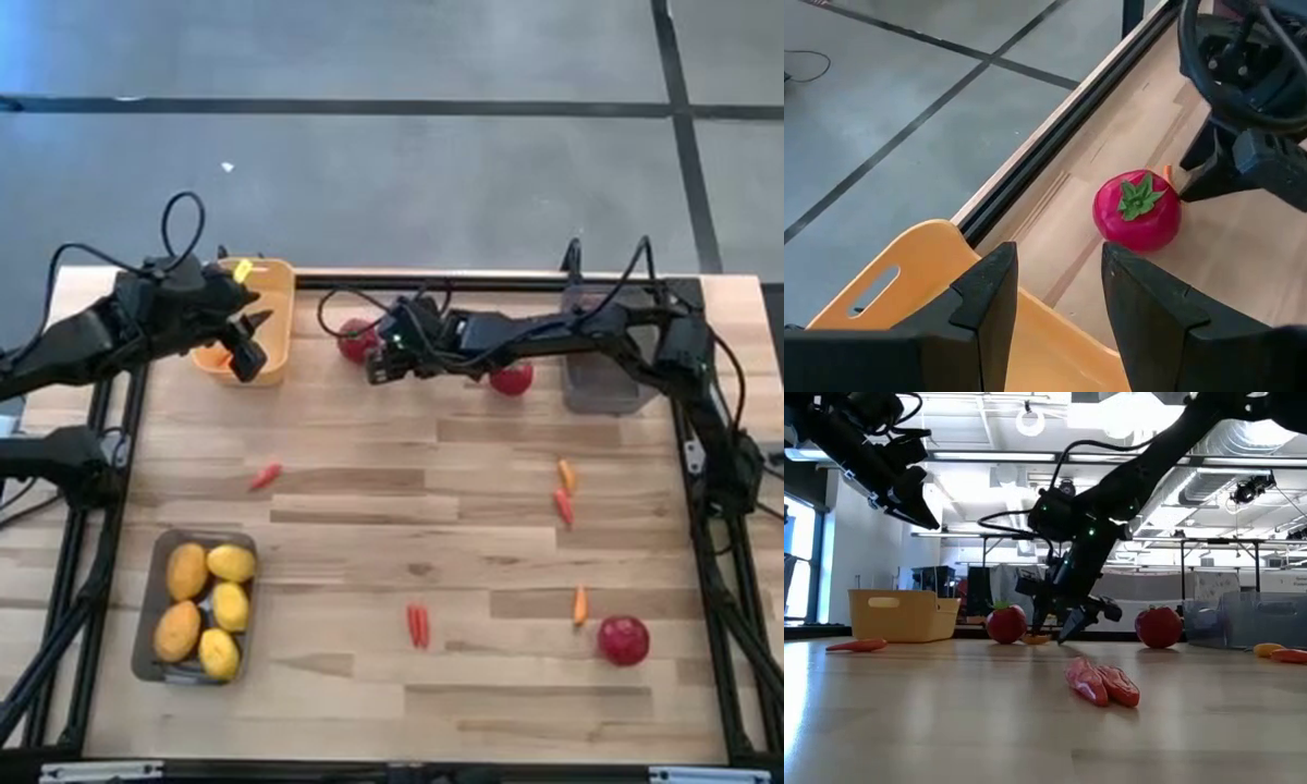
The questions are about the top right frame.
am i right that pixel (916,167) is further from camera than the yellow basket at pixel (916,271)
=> Yes
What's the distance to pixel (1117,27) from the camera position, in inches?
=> It's roughly 84.2 inches from the lens.
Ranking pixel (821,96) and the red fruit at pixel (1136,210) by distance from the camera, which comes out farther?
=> Pixel (821,96).
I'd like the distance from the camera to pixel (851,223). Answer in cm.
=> Roughly 153.7 centimeters.
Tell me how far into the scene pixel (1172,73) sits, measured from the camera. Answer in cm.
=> About 43.9 centimeters from the camera.
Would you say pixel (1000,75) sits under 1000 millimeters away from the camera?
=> No
